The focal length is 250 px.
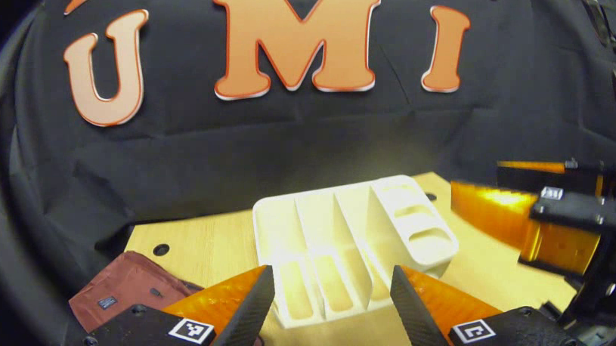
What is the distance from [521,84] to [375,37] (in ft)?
2.409

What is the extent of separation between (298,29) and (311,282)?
24.24 inches

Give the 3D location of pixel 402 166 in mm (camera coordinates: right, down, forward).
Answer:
(309, -25, 750)

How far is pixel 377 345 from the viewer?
0.319 m

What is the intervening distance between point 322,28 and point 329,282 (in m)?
0.619

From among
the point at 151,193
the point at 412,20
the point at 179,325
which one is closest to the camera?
the point at 179,325

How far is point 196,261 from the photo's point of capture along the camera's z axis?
0.554 m

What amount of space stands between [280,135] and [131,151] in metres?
0.407

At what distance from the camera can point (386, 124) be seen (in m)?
0.630

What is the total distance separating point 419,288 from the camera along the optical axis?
4.05 inches

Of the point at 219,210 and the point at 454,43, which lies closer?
the point at 454,43

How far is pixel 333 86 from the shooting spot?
1.717 ft

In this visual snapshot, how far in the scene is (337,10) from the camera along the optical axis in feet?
1.342

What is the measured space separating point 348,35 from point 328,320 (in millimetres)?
674

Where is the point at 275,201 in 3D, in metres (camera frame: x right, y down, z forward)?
(-0.069, 0.068, 0.504)

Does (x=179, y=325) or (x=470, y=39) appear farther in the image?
(x=470, y=39)

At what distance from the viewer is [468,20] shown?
18.09 inches

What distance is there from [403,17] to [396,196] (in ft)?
1.628

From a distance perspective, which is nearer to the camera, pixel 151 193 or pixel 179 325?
pixel 179 325

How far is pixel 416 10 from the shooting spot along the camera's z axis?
43.2 centimetres

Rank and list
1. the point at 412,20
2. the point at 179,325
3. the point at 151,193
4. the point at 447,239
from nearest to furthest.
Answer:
the point at 179,325 < the point at 447,239 < the point at 412,20 < the point at 151,193

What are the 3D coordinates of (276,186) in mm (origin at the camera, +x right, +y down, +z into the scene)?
(-93, 44, 700)

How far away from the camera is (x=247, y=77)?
1.539 ft
